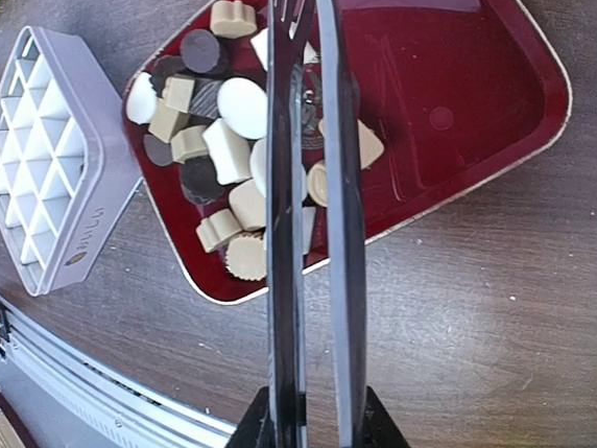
The point at 135,161 and the point at 189,99: which of them is farther from the lens?
the point at 135,161
Does the point at 103,428 or the point at 448,414 sit farther from the camera?
the point at 103,428
Find the distance between the point at 135,161 and the point at 121,118.
32 mm
Compute the norm of the vector from the point at 420,319 to the point at 146,39.
271 mm
How far from the camera would you say the point at 146,39 is?
228 mm
